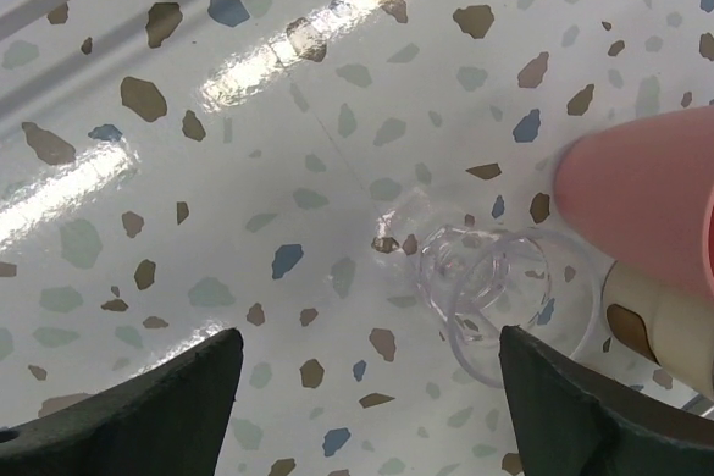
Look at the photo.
What's the range from the camera to the red-pink cup at <674, 192>? [centimetres] -> 16.1
Sideways, where's the red-pink cup at <674, 192> compared to the fingertips? [centimetres] -> right 10.2
